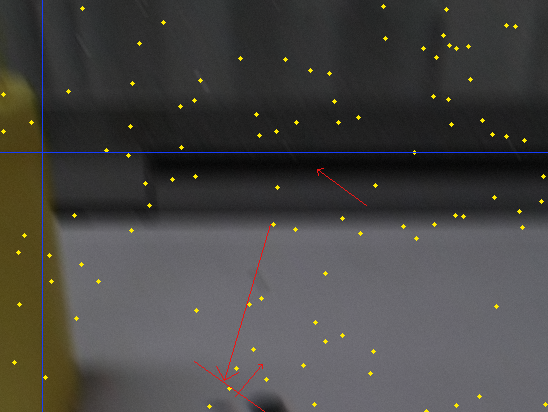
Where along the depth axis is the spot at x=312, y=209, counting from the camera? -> ~23.8in
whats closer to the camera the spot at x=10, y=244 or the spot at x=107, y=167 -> The spot at x=10, y=244
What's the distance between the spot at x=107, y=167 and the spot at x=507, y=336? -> ~12.2in
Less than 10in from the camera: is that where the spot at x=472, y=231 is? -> No
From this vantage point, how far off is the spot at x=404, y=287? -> ~19.8in
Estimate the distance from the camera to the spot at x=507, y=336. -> ~17.8in
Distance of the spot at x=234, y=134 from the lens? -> ~21.9in
